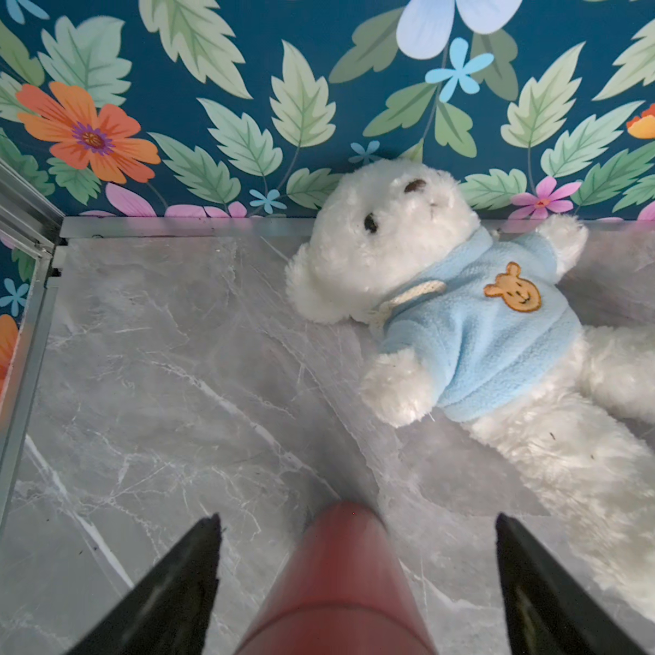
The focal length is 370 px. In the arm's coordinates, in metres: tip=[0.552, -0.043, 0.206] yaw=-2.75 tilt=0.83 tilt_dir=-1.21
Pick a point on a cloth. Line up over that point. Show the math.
Cloth: pixel (489, 333)
Going straight down, the gripper lands at: (359, 498)
Error right in the picture ≈ 0.073 m
Error up in the picture ≈ 0.085 m
Picture right, in the arm's axes = (cos(yaw), sin(yaw)) = (cos(-2.75), sin(-2.75)) = (-0.924, -0.382)
Picture up, in the arm's axes = (-sin(yaw), cos(yaw)) = (0.382, -0.924)
Move = error right × picture right + error up × picture up = 0.073 × (-0.924, -0.382) + 0.085 × (0.382, -0.924) = (-0.035, -0.106) m
Goal = tip + move = (0.552, -0.043) + (-0.035, -0.106) = (0.517, -0.149) m
Distance to move = √((-0.035)² + (-0.106)²) = 0.112 m
Lined up already (within 0.02 m)? 0.112 ≥ 0.02, so no
